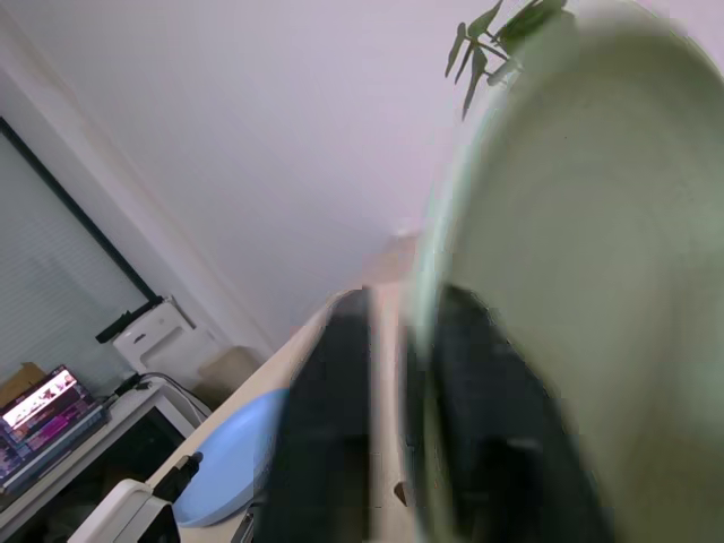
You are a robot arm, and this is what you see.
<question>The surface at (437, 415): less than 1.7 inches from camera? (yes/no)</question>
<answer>no</answer>
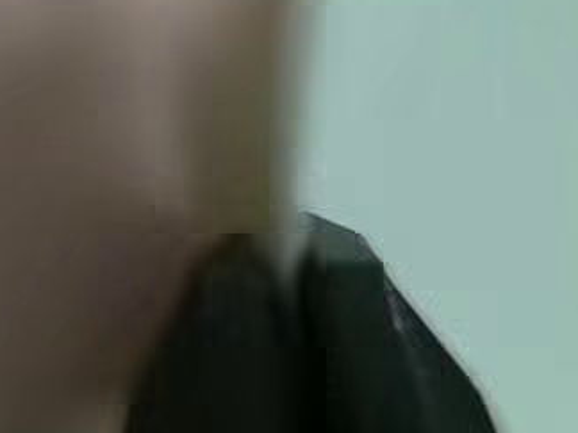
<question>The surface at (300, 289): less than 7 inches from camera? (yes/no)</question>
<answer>yes</answer>
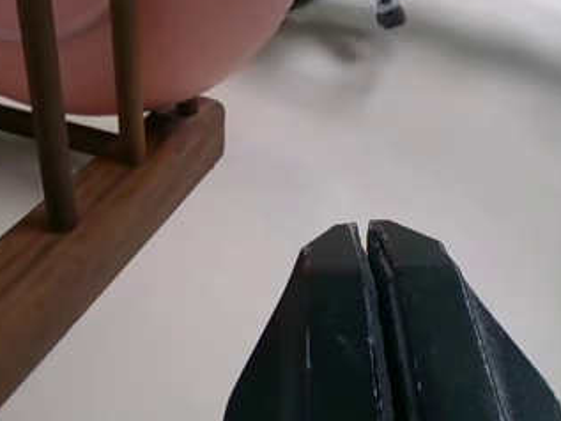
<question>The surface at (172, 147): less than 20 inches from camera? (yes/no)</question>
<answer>yes</answer>
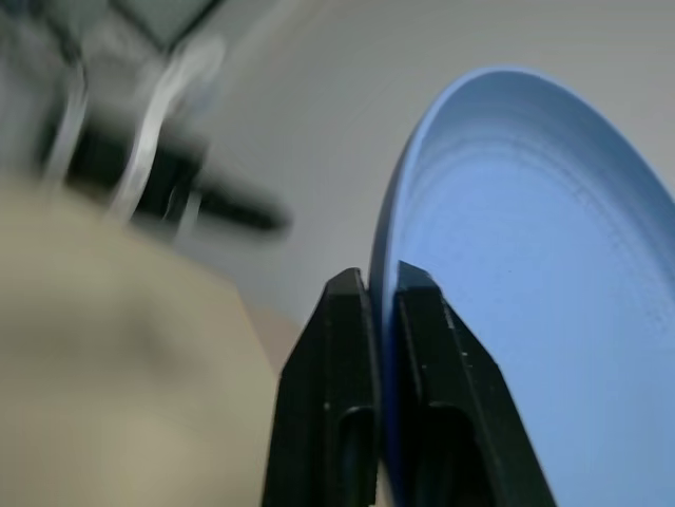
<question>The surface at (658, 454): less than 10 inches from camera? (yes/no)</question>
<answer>yes</answer>
